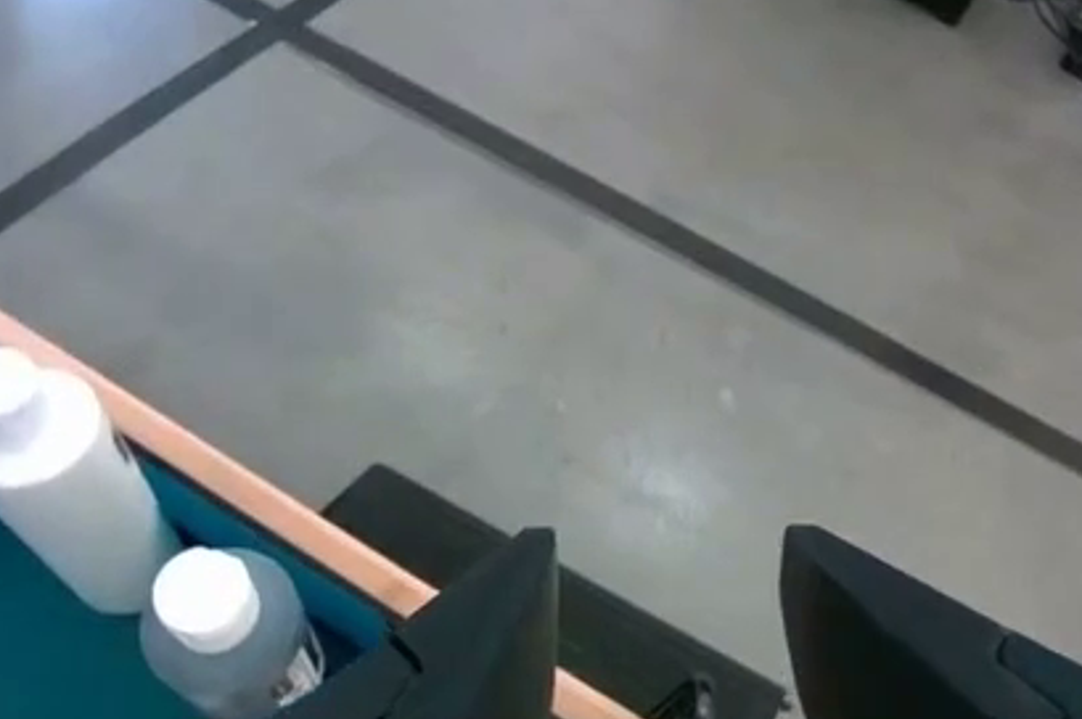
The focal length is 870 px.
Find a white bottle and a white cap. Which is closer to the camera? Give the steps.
White bottle: pixel (33, 445), depth: about 29.1 cm
White cap: pixel (202, 585), depth: about 25.8 cm
Depths: 25.8 < 29.1
Closer: white cap
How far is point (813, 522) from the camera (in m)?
1.444
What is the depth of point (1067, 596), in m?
1.445
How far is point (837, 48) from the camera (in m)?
2.124
